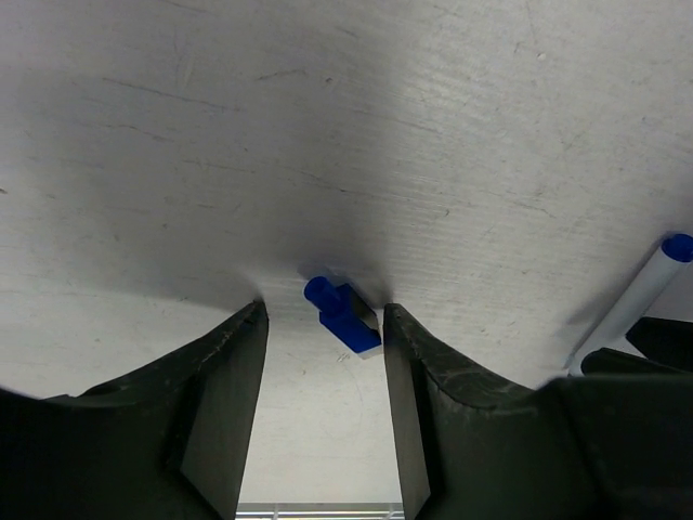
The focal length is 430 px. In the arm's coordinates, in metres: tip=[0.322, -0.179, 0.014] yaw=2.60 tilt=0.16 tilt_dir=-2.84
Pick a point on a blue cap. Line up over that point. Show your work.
Blue cap: at (341, 314)
Going straight down, the gripper lands at: (323, 312)
Error right in the image ≈ 0.005 m
Error up in the image ≈ 0.010 m
Image right, in the arm's axes = (cos(yaw), sin(yaw)) = (cos(2.60), sin(2.60)) = (-0.857, 0.516)
Image up, in the arm's axes = (-sin(yaw), cos(yaw)) = (-0.516, -0.857)
Move = error right × image right + error up × image up = 0.005 × (-0.857, 0.516) + 0.010 × (-0.516, -0.857) = (-0.009, -0.006) m
Goal = tip + move = (0.322, -0.179) + (-0.009, -0.006) = (0.313, -0.185) m
Length of the move = √((-0.009)² + (-0.006)²) = 0.011 m
Lined up to begin with (within 0.02 m)? 0.011 < 0.02, so yes
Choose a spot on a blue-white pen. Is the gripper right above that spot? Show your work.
Blue-white pen: at (639, 304)
Going straight down, the gripper lands at: (323, 312)
Error right in the image ≈ 0.121 m
Error up in the image ≈ -0.008 m
Image right, in the arm's axes = (cos(yaw), sin(yaw)) = (cos(2.60), sin(2.60)) = (-0.857, 0.516)
Image up, in the arm's axes = (-sin(yaw), cos(yaw)) = (-0.516, -0.857)
Move = error right × image right + error up × image up = 0.121 × (-0.857, 0.516) + (-0.008) × (-0.516, -0.857) = (-0.100, 0.069) m
Goal = tip + move = (0.322, -0.179) + (-0.100, 0.069) = (0.222, -0.110) m
Length of the move = √((-0.100)² + 0.069²) = 0.121 m
Lined up (within 0.02 m)? 0.121 ≥ 0.02, so no
